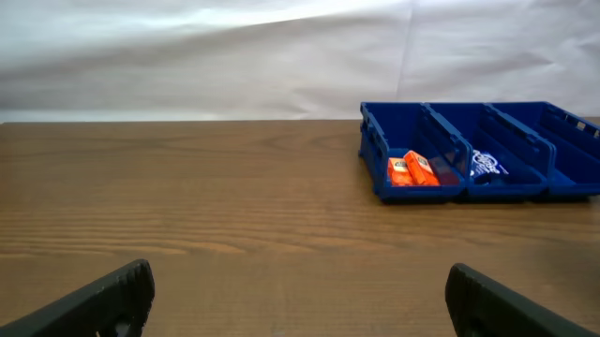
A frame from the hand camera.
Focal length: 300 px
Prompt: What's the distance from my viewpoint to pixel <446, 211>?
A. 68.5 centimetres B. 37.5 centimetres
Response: B

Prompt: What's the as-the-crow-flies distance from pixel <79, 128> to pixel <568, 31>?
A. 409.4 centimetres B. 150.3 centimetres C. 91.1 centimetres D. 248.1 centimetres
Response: C

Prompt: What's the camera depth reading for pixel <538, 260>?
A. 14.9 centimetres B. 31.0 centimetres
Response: B

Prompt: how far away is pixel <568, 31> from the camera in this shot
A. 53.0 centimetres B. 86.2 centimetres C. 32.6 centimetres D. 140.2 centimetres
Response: A

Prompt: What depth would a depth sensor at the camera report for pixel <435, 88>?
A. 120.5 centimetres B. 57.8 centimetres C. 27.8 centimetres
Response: B

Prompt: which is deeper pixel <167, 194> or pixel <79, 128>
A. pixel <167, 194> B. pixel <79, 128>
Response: B

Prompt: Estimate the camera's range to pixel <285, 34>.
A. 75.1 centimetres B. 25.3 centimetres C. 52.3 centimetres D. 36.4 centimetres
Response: C

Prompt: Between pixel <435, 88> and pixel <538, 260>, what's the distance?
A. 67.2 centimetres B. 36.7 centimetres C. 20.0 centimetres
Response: B

